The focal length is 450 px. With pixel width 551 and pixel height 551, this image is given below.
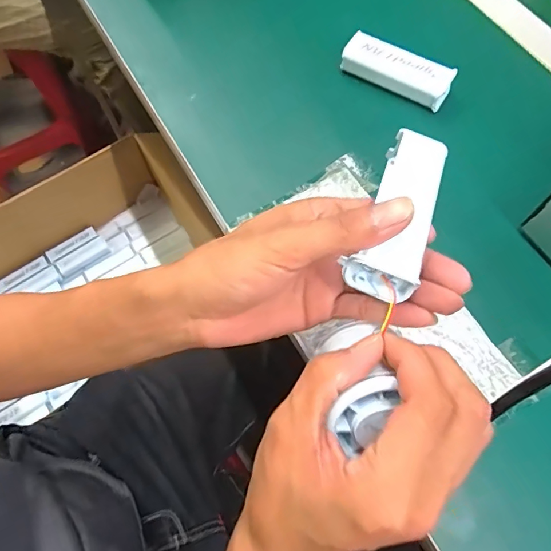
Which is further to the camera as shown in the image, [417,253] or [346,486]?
[417,253]

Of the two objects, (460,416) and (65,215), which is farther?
(65,215)

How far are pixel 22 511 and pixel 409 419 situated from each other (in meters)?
0.314

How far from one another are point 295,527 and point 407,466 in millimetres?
61

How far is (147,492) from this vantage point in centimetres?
48.9

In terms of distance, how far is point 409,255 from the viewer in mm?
233

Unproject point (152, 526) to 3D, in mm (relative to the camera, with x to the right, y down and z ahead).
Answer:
(-122, 248, 451)

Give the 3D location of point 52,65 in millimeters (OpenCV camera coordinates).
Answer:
(-584, -551, 1181)

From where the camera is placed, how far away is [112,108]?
1337mm

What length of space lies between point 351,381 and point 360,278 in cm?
5.5

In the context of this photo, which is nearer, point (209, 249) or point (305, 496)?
point (305, 496)

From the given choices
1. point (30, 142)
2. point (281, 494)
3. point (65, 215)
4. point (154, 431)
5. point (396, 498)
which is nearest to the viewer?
point (396, 498)

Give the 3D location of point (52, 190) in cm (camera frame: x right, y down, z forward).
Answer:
(-39.8, -15.1, 80.6)

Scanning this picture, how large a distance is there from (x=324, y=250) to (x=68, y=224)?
0.776m

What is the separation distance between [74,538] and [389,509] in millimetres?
313

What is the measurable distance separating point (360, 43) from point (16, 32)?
2.413ft

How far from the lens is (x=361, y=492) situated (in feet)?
0.615

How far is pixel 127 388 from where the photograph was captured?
556 millimetres

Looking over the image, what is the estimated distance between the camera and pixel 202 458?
20.44 inches

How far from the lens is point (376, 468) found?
0.188 meters

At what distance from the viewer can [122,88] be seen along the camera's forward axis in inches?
37.08

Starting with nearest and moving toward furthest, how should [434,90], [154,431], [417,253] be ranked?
[417,253] < [434,90] < [154,431]

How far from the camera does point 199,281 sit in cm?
24.2
